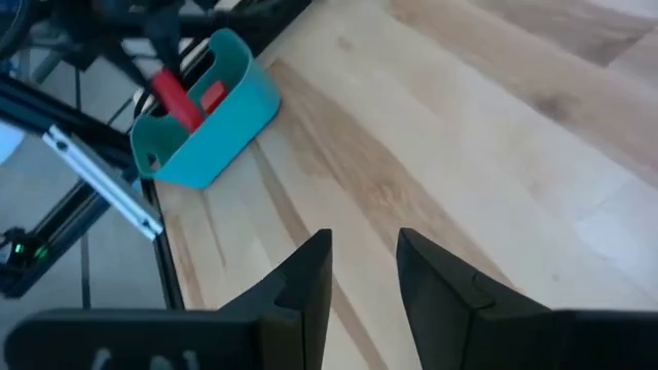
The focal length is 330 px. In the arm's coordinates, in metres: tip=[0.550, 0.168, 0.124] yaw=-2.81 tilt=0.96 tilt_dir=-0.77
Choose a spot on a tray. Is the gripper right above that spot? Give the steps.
Tray: at (212, 114)
Spot straight below the gripper: (458, 293)
Gap right in the image ≈ -0.167 m
Gap up in the image ≈ 0.155 m
Image right, in the arm's axes = (cos(yaw), sin(yaw)) = (cos(-2.81), sin(-2.81)) = (-0.946, -0.326)
Image up, in the arm's axes = (-sin(yaw), cos(yaw)) = (0.326, -0.946)
Move = gap right · image right + gap up · image up = -0.167 · (-0.946, -0.326) + 0.155 · (0.326, -0.946) = (0.209, -0.092) m
Goal = tip + move = (0.550, 0.168) + (0.209, -0.092) = (0.759, 0.076) m
Length of the move = √(0.209² + (-0.092)²) = 0.228 m
Lined up (within 0.02 m)? 0.228 ≥ 0.02, so no
